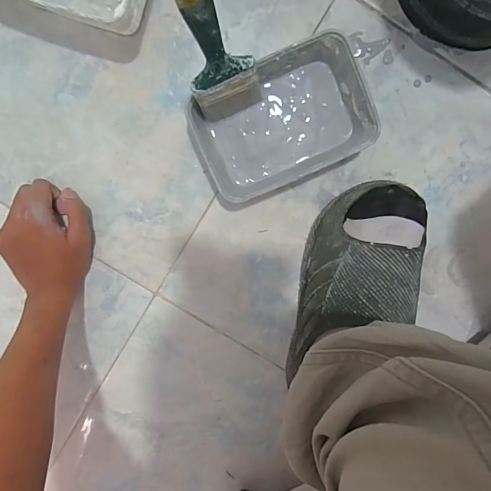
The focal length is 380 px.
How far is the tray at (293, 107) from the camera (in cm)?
39.5
